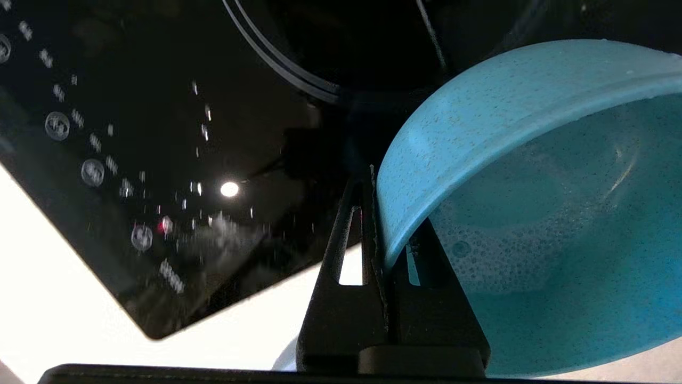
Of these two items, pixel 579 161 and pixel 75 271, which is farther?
pixel 75 271

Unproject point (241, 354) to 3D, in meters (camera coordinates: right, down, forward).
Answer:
(-0.073, 0.111, 0.241)

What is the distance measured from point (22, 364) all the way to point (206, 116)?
0.667ft

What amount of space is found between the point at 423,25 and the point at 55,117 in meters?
0.211

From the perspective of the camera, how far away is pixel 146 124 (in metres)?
0.195

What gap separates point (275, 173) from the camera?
0.215m

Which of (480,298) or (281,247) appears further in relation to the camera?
(281,247)

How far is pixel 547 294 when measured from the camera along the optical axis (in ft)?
0.509

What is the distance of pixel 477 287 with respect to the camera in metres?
0.167

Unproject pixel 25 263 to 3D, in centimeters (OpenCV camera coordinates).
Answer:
(-18.7, 3.9, 19.9)

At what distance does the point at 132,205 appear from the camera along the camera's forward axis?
0.671 feet

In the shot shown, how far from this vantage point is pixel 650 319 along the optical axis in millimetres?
130

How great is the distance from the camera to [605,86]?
7.2cm

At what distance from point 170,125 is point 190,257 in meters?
0.083

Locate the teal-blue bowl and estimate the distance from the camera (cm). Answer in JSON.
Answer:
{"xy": [533, 186], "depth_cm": 15.5}

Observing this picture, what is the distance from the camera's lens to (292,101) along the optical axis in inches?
8.05

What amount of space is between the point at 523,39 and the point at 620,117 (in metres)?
0.096
